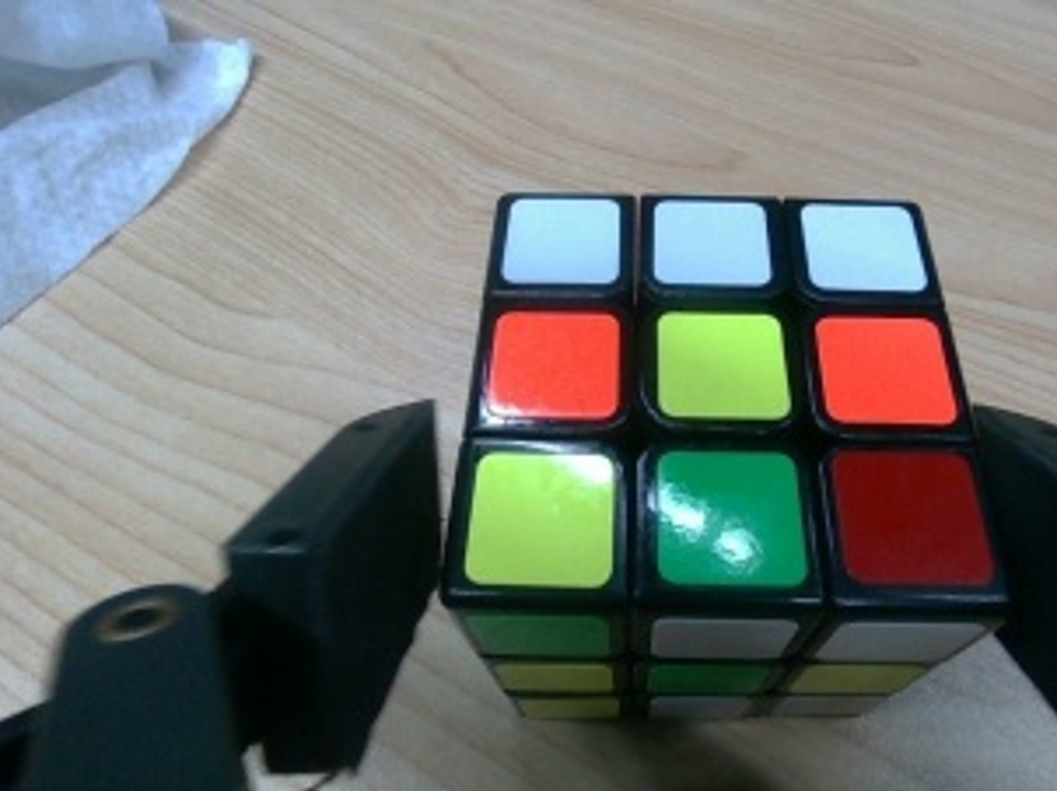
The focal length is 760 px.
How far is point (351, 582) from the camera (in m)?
0.067
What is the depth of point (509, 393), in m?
0.073
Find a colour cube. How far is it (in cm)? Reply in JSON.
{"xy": [719, 554], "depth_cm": 6.6}
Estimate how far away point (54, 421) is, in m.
0.149
